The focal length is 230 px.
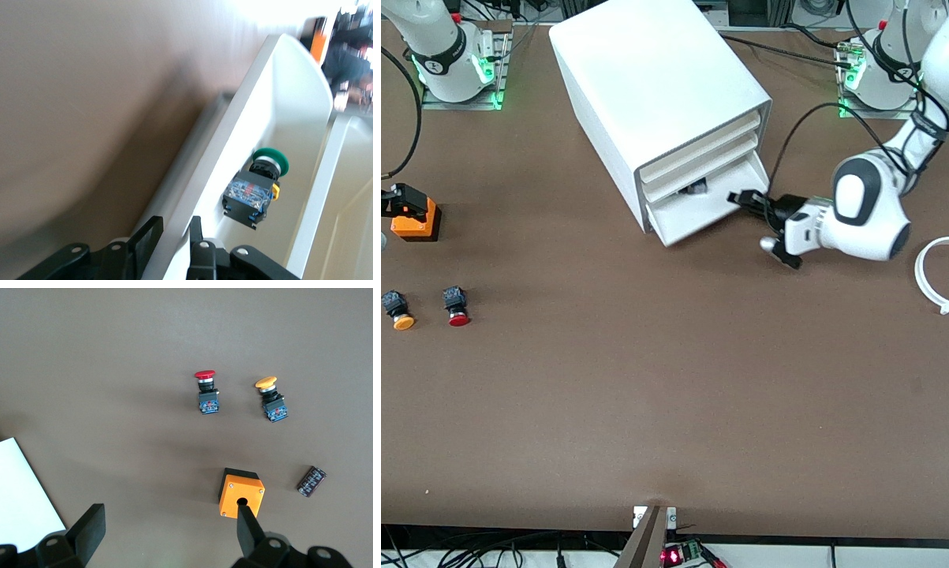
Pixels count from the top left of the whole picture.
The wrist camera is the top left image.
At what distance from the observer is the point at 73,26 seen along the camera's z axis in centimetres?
13.1

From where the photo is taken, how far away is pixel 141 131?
20.5cm

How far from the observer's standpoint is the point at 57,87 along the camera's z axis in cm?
13.4

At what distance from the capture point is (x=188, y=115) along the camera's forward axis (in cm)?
26.1

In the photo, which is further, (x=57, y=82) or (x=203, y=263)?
(x=57, y=82)

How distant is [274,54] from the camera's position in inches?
7.99

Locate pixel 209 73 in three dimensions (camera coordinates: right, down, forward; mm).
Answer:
(25, -83, 270)

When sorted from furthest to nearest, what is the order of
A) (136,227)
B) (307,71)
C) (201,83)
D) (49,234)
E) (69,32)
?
(201,83)
(136,227)
(307,71)
(49,234)
(69,32)

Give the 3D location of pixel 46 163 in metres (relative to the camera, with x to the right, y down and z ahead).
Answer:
(-0.090, 0.013, 0.142)

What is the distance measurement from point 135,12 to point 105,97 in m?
0.065

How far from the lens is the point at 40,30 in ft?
0.388

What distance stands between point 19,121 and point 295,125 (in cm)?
24.9

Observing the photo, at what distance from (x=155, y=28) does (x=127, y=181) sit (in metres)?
0.134

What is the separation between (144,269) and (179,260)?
2.4 cm

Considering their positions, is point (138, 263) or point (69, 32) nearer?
point (138, 263)

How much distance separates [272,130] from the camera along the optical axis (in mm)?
264

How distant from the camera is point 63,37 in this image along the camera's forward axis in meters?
0.128
